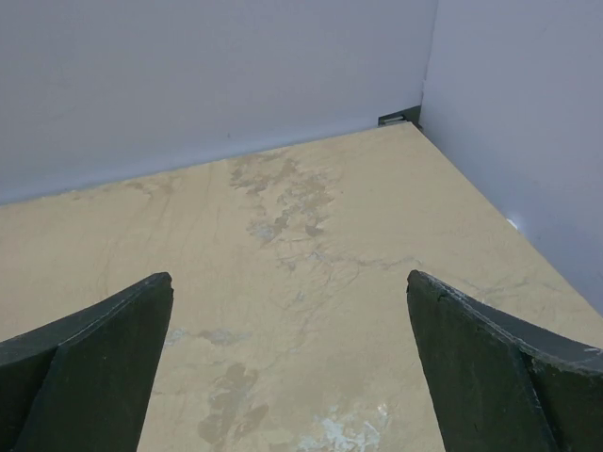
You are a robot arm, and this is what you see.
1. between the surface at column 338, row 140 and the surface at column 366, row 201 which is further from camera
That would be the surface at column 338, row 140.
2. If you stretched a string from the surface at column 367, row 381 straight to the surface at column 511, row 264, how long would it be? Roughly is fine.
It's about 172 mm.
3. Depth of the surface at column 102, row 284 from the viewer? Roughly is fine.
I'd say 371 mm.
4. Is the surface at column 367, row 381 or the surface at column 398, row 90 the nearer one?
The surface at column 367, row 381, by the look of it.
